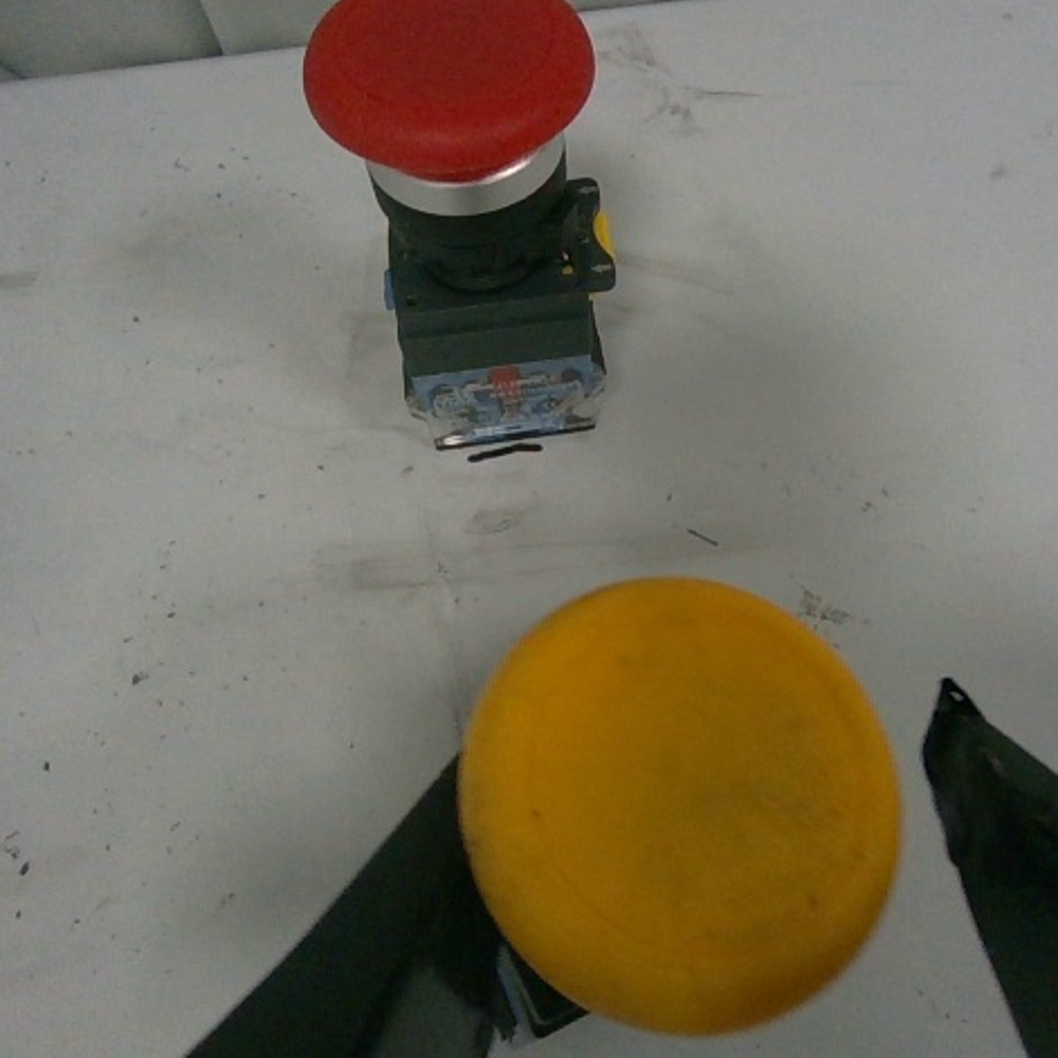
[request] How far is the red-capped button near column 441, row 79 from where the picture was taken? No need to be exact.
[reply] 12 centimeters.
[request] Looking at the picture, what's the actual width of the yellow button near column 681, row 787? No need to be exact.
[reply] 4 centimeters.
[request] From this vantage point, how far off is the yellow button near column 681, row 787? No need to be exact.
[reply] 7 centimeters.
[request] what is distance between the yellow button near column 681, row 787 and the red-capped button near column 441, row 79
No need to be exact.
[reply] 9 centimeters.
